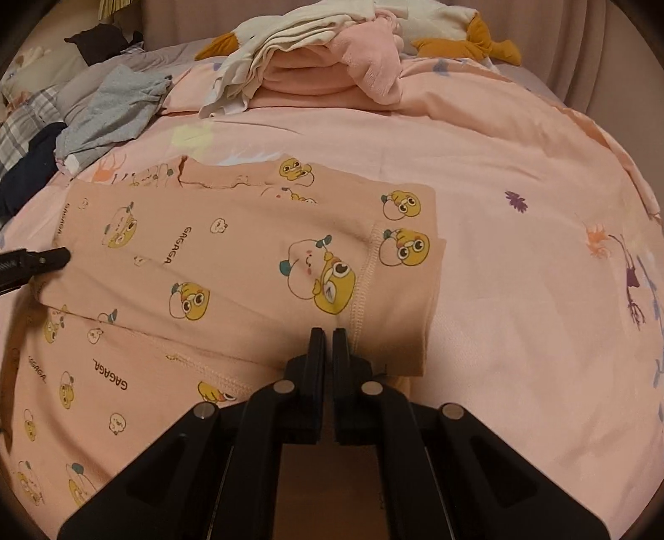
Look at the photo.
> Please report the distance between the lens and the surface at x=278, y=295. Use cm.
12.8 cm
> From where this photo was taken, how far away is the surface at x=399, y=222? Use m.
0.150 m
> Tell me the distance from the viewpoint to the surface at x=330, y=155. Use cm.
20.8 cm
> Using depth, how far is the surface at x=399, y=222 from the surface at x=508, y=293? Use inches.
3.2 in
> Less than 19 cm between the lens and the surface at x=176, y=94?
no
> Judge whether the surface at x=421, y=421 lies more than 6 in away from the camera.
no
